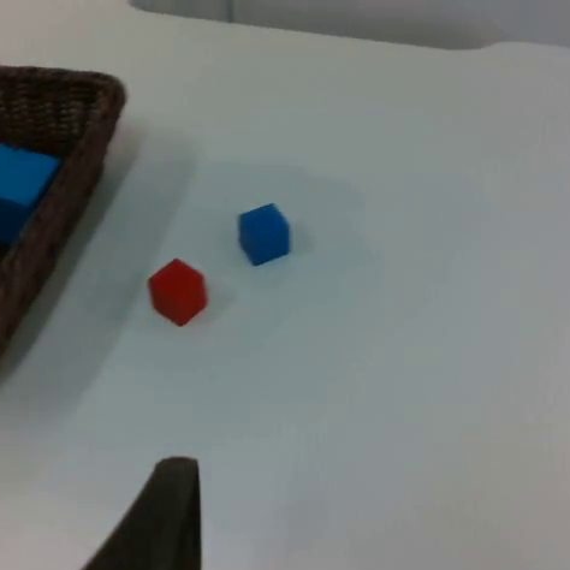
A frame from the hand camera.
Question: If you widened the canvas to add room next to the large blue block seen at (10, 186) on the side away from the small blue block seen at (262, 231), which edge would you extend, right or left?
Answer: left

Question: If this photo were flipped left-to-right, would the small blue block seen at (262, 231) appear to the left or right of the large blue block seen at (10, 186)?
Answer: left

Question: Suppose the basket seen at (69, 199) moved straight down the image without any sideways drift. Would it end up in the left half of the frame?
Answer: yes

